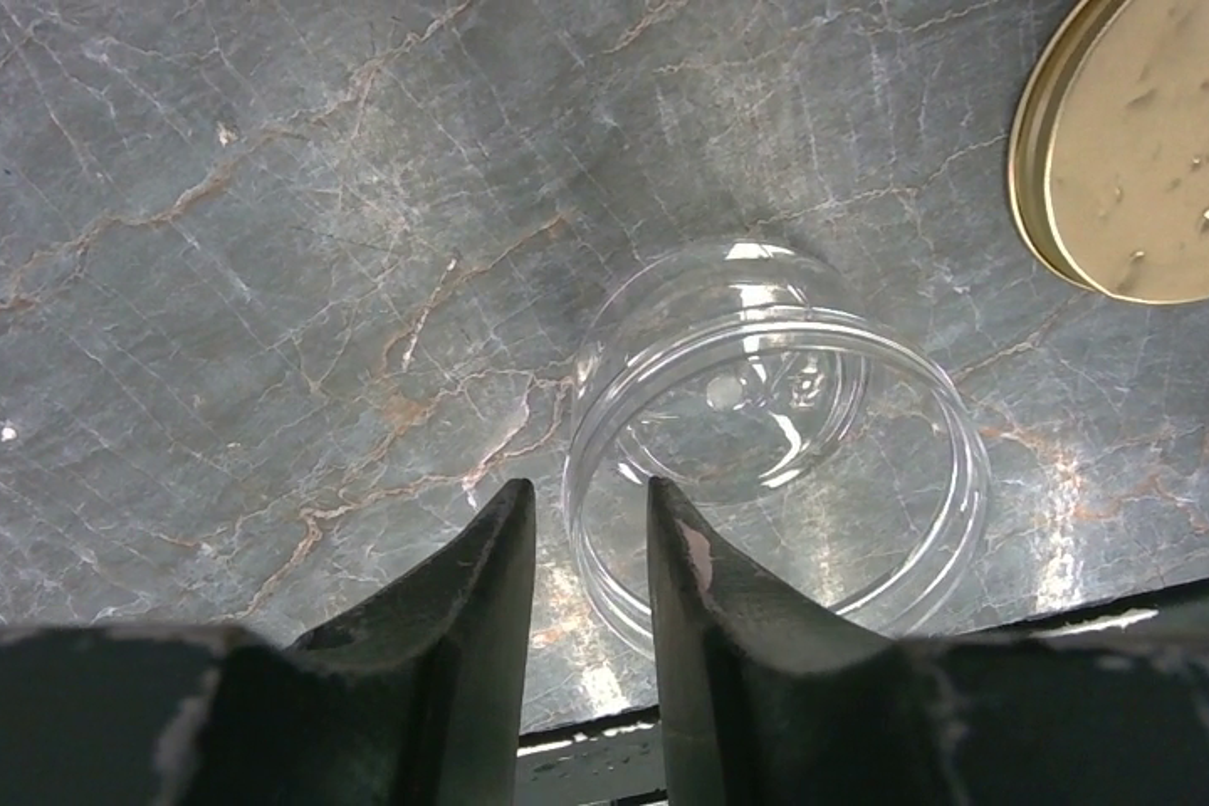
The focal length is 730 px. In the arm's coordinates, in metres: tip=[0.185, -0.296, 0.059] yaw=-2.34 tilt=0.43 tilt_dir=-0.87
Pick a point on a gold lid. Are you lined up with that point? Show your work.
Gold lid: at (1152, 175)
Going straight down, the gripper lands at: (580, 394)
Gap right in the image ≈ 0.128 m
Gap up in the image ≈ 0.057 m
Image right, in the arm's axes = (cos(yaw), sin(yaw)) = (cos(-2.34), sin(-2.34)) = (-0.696, -0.718)
Image up, in the arm's axes = (-sin(yaw), cos(yaw)) = (0.718, -0.696)
Move = gap right × image right + gap up × image up = 0.128 × (-0.696, -0.718) + 0.057 × (0.718, -0.696) = (-0.048, -0.132) m
Target = tip + move = (0.185, -0.296) + (-0.048, -0.132) = (0.137, -0.428) m
Distance to move = √((-0.048)² + (-0.132)²) = 0.140 m
Lined up (within 0.02 m)? 0.140 ≥ 0.02, so no
